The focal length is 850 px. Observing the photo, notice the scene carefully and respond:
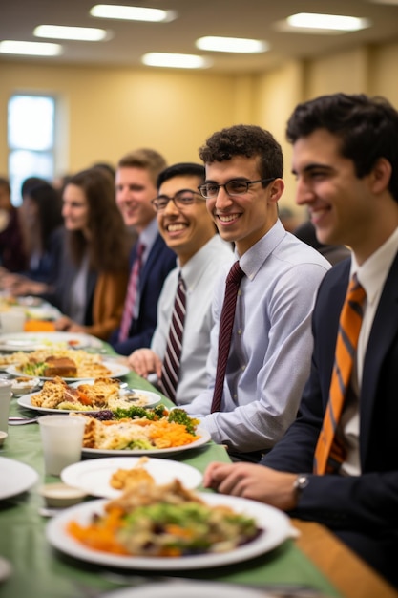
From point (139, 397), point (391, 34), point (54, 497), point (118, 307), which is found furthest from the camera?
point (391, 34)

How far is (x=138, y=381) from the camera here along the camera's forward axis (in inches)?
112

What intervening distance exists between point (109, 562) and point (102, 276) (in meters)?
4.02

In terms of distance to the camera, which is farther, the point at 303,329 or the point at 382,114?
the point at 303,329

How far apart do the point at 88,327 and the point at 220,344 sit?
2791 millimetres

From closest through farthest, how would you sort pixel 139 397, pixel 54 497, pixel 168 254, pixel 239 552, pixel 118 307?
pixel 239 552, pixel 54 497, pixel 139 397, pixel 168 254, pixel 118 307

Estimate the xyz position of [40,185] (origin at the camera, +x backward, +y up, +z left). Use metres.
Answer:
(-7.62, 1.02, 1.43)

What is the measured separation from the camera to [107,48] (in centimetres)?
1163

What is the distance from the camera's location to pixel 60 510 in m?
1.43

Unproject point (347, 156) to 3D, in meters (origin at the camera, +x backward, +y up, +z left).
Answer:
(-1.68, 0.28, -0.30)

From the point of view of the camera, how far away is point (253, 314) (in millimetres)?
2510

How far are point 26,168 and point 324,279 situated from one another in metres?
12.0

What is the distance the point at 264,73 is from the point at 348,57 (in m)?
2.49

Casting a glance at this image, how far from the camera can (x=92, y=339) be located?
376cm

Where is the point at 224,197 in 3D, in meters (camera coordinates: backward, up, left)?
(-2.57, 0.31, -0.08)

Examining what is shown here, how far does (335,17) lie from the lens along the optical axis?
9211 mm

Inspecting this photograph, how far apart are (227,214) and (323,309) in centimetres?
78

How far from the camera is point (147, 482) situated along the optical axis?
1319 millimetres

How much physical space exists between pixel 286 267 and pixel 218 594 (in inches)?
62.1

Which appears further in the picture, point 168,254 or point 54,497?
point 168,254

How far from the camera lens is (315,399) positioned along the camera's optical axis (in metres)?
1.93

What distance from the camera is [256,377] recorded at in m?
2.51

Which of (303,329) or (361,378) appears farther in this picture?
(303,329)
